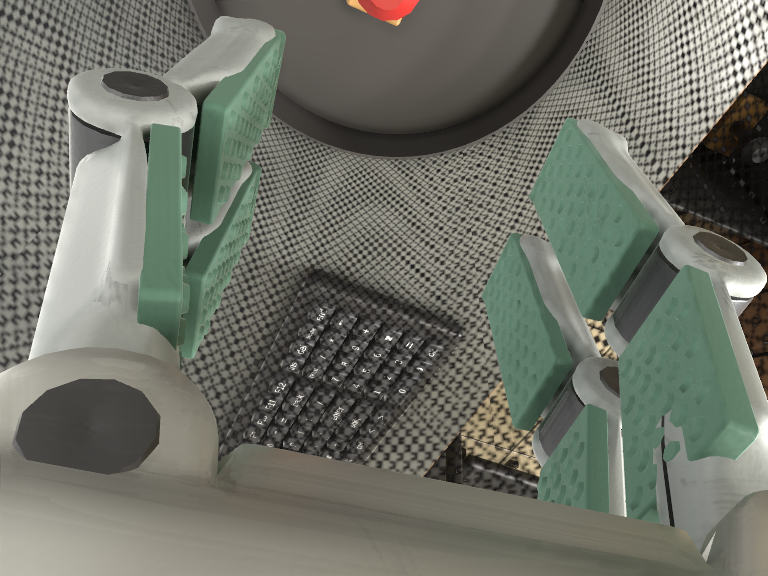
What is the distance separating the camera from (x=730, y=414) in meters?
0.061

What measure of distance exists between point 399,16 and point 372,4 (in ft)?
0.047

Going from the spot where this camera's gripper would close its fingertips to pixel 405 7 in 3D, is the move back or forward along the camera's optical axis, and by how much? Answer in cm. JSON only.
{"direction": "forward", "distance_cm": 13.8}

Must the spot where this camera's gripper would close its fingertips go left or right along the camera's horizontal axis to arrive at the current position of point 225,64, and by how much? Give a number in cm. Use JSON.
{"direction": "left", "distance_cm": 2.8}

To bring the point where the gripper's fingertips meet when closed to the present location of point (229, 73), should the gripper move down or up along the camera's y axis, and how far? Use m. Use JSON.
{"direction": "up", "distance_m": 0.018}

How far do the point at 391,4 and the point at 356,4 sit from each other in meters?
0.064

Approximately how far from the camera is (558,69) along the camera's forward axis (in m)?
0.334

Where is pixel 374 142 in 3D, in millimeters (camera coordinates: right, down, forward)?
(-6, -90, 378)

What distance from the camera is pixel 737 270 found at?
88mm

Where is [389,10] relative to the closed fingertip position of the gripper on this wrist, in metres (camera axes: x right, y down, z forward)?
(0.000, -0.105, 0.136)

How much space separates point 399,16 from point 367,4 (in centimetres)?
1.5

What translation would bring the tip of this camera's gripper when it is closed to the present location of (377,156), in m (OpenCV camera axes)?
(-0.007, -0.064, 0.239)

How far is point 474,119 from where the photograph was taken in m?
0.374

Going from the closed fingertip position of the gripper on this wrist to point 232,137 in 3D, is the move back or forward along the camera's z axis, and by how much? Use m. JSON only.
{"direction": "back", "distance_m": 0.034}

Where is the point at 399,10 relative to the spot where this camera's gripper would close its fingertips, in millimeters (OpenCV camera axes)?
(4, -106, 138)

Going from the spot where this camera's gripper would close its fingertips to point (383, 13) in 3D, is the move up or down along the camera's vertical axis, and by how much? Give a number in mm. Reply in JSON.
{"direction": "up", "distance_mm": 105}

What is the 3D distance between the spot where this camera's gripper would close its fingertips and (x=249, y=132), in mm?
36

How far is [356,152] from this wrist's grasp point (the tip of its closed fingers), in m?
0.249

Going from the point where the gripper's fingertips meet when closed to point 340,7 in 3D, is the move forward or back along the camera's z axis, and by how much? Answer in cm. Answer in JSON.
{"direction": "forward", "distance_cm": 21.0}

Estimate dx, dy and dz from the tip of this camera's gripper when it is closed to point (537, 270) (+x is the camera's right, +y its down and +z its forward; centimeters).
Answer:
(3.1, 1.2, 0.7)
